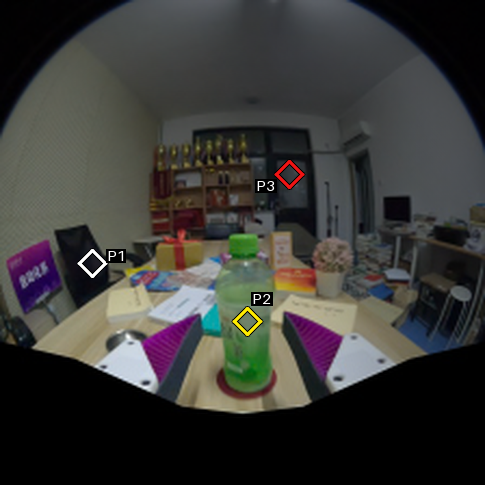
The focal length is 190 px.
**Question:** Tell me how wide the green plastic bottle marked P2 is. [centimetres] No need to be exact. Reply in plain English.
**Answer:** The width of the green plastic bottle marked P2 is 4 centimeters.

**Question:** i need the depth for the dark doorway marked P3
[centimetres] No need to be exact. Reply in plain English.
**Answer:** The photo places the dark doorway marked P3 at a depth of 338 centimeters.

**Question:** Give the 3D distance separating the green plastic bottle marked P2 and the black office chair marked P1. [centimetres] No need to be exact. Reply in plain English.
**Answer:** The actual distance between the green plastic bottle marked P2 and the black office chair marked P1 is close to 159 centimeters.

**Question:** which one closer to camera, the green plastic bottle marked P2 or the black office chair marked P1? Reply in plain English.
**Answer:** In this photo, of the green plastic bottle marked P2 and the black office chair marked P1, the one closer to the camera is the green plastic bottle.

